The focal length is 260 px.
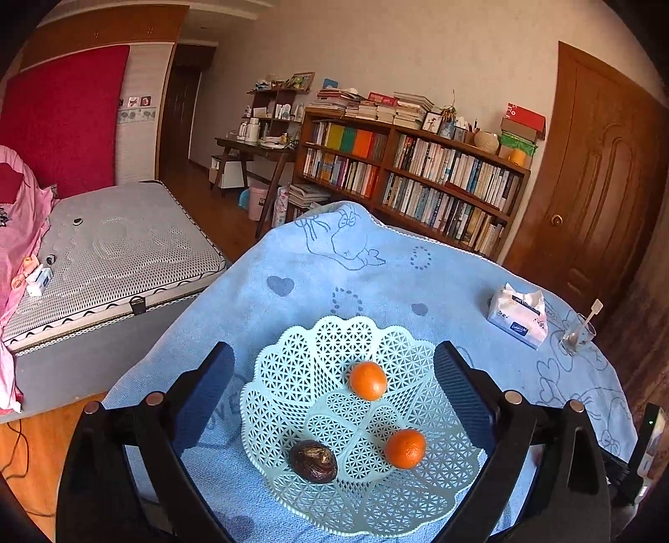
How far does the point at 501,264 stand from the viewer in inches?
51.12

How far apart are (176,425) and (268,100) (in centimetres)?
302.1

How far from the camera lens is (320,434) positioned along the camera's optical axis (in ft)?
0.656

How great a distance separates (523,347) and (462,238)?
105.9 cm

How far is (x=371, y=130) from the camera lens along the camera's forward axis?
5.019 ft

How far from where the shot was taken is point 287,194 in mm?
2072

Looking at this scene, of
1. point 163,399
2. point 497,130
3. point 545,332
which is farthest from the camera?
point 497,130

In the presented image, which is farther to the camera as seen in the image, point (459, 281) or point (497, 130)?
point (497, 130)

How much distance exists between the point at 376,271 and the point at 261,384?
0.316m

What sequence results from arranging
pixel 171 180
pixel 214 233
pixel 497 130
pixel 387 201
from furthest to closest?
pixel 171 180
pixel 214 233
pixel 387 201
pixel 497 130

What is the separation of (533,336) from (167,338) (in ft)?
1.787

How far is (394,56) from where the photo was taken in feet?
4.236

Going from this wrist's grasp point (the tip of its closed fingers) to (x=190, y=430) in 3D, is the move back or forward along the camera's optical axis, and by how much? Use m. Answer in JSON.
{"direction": "back", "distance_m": 0.066}

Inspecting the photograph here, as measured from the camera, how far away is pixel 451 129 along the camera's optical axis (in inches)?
45.35

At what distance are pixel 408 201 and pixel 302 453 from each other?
1517mm

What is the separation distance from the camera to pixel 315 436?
0.647 ft

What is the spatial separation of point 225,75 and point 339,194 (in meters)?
3.353

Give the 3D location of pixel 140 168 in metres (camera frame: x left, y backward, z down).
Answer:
(2.459, -2.427, -1.344)

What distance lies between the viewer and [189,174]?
344.1 cm

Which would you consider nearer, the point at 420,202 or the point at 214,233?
the point at 420,202

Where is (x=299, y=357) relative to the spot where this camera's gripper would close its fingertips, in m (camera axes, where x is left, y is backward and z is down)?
(0.031, -0.106, 0.046)

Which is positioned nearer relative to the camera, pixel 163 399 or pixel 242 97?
pixel 163 399

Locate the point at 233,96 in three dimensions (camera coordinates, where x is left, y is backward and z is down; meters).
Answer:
(1.438, -2.907, -2.584)

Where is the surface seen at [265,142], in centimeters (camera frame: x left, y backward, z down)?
(55.6, -191.3, -109.8)

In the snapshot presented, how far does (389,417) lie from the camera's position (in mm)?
229

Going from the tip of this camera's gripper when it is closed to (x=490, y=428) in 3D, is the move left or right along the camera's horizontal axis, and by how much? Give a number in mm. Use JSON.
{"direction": "right", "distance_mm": 50}

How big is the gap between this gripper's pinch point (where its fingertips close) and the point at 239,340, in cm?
13.2
